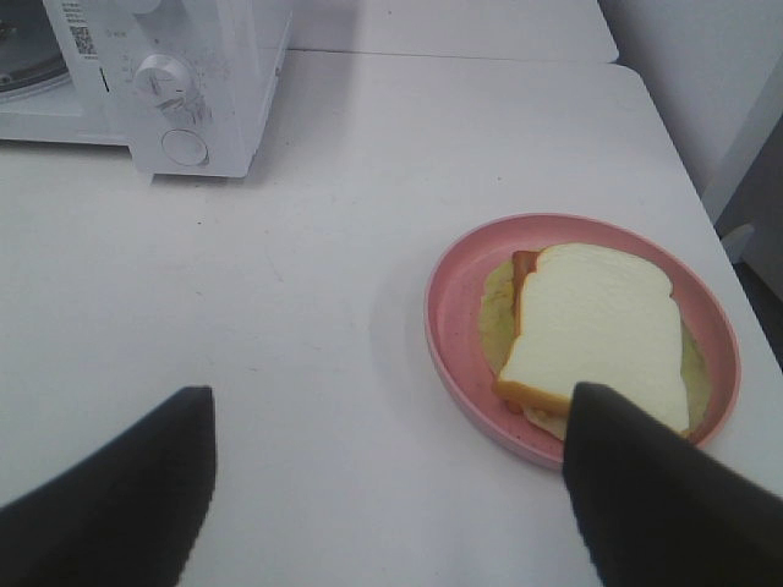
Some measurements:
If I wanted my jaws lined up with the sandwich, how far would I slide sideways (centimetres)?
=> 13.8cm right.
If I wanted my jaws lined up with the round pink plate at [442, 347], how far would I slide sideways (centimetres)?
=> 4.1cm right.
